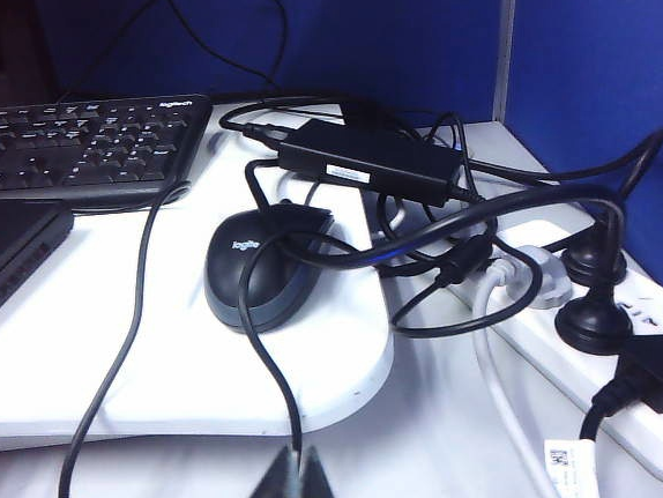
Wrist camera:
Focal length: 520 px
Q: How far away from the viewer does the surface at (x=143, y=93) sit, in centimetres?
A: about 60.8 cm
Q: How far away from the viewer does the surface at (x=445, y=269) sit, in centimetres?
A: about 31.4 cm
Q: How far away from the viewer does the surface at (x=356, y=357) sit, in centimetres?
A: about 24.0 cm
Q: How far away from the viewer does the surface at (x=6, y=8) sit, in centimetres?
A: about 46.4 cm
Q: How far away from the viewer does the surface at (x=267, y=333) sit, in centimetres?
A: about 25.8 cm
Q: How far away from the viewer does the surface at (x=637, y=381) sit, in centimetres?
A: about 24.1 cm
